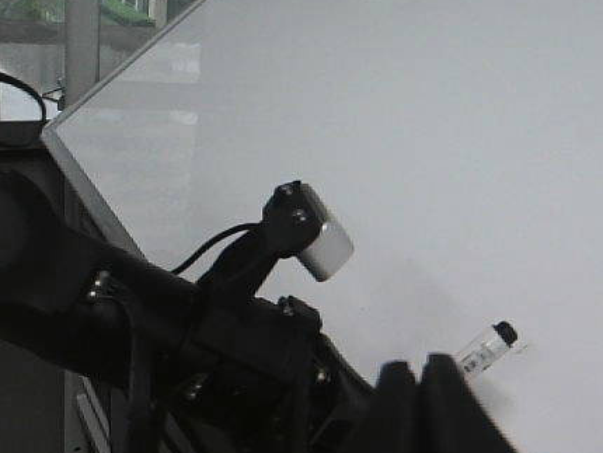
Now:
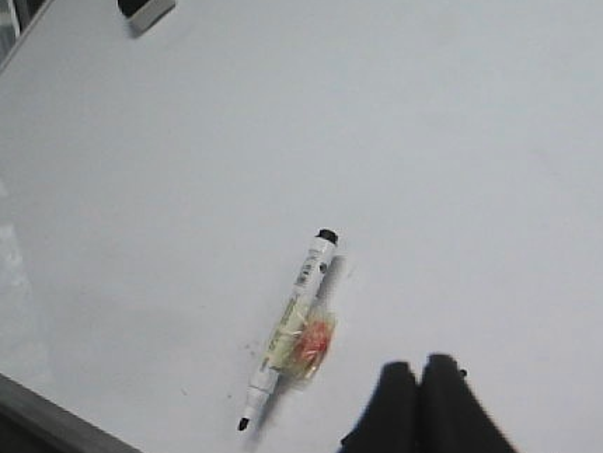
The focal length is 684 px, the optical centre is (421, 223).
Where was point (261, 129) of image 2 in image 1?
[470, 146]
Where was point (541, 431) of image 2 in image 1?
out of view
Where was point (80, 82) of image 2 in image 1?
[308, 17]
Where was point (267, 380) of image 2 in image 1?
hidden
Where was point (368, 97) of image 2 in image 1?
[594, 159]
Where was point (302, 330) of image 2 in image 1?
hidden
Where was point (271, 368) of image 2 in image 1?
hidden
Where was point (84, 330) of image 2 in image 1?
hidden
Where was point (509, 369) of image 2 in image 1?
out of view
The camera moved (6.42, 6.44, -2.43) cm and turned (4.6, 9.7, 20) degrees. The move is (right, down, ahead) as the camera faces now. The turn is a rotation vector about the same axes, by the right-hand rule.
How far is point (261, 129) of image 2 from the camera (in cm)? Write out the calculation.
Same point in image 1: (470, 146)
Lens distortion: small
Without the rotation = (470, 146) rotated by (-4.6, -9.7, -20) degrees = (336, 208)
Shift in y = 208 - 129 = 79 px
Pixels from centre = 208 - 223 = -15 px
Depth = (focal length * move down - pixels from centre * move ahead) / shift = (684 * 6.44 - (-15) * (-2.43)) / 79 = (4404.96 - 36.45) / 79 = 4368.51 / 79 = 55.3 cm
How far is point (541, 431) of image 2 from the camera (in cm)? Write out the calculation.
Same point in image 1: out of view, so can't triangulate
Depth by eye ~ 33.6 cm
